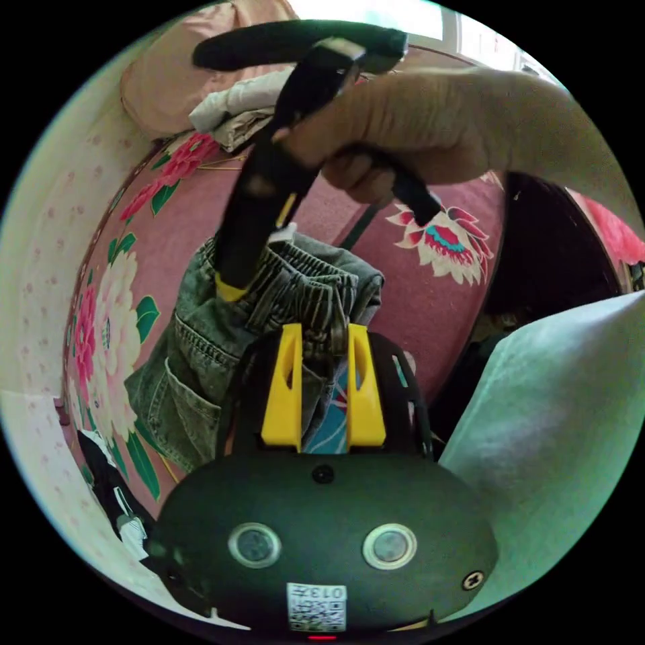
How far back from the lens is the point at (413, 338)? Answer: 28.1 cm
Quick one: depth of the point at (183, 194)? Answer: 48.0 cm
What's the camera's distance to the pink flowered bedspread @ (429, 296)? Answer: 28.7 cm
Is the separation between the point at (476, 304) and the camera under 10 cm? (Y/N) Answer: N
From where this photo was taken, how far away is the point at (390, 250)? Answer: 30.5 cm
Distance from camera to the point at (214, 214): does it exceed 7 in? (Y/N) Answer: Y
